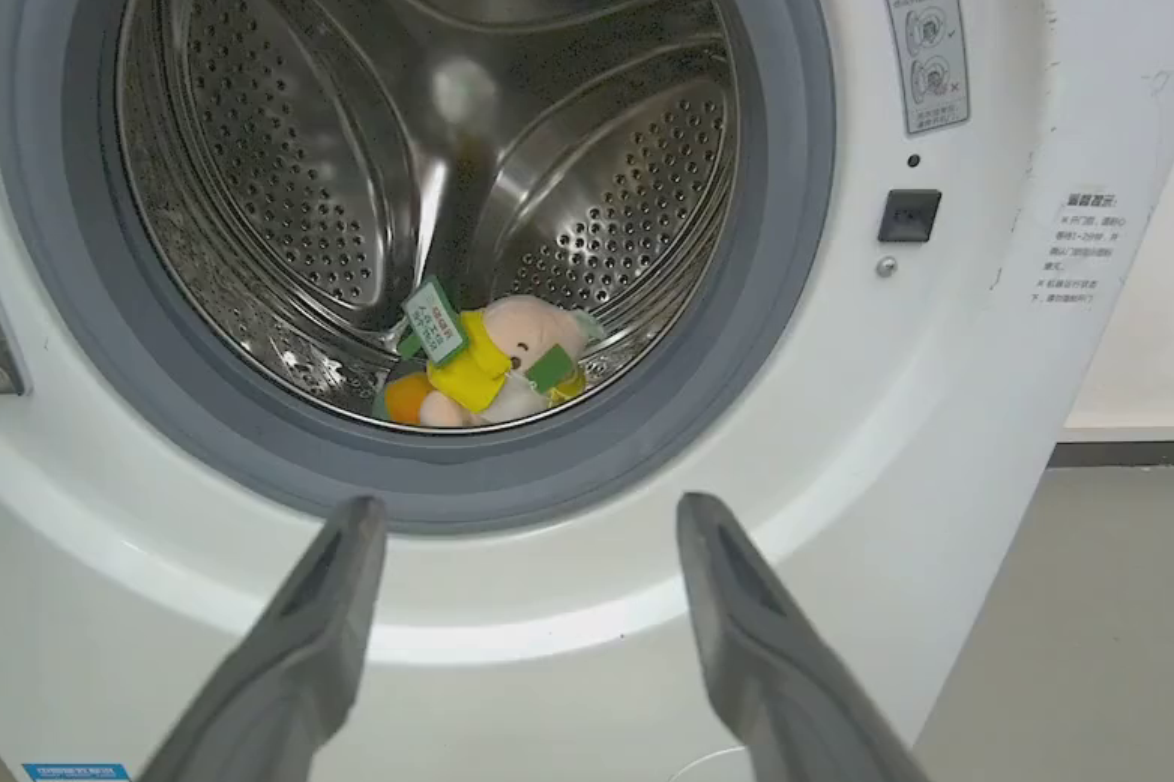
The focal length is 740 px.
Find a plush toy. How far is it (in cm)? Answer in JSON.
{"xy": [509, 377], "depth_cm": 47.9}
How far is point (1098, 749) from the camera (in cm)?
63.5
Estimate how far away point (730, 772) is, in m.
0.49
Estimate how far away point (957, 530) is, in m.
0.38
